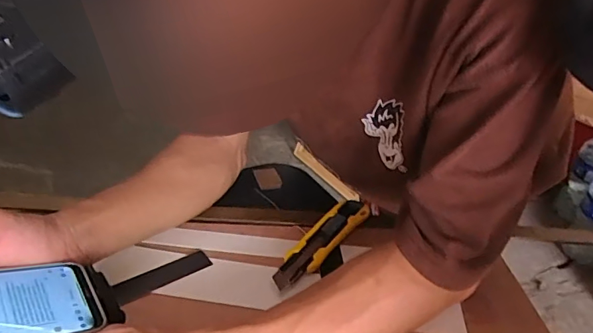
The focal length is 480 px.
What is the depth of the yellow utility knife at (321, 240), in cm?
48.8
